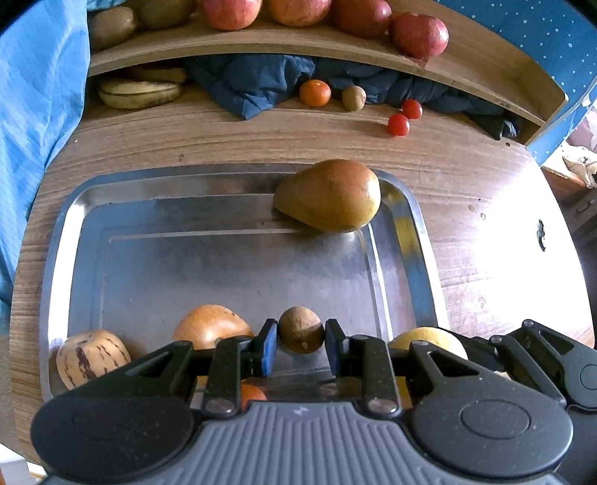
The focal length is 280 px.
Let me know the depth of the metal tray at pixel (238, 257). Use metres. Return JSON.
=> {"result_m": 0.192}
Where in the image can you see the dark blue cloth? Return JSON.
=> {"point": [261, 83]}
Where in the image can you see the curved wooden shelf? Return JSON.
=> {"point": [466, 63]}
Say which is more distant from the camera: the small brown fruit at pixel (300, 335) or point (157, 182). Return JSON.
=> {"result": "point (157, 182)"}
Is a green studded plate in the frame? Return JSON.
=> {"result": false}
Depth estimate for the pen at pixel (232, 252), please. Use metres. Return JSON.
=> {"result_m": null}
